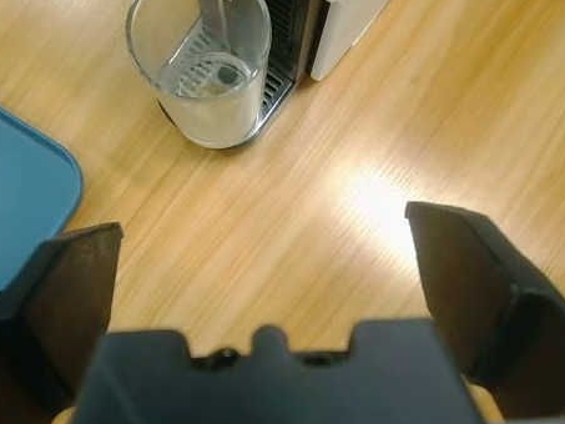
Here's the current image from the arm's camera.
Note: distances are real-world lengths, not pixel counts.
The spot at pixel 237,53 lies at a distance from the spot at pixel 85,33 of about 134 mm.
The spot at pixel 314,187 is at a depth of 297 mm.
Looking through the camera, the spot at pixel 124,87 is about 296 mm away.
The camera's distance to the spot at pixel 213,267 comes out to 280 mm.
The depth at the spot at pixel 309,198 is 295 mm.
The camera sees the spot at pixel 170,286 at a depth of 274 mm.
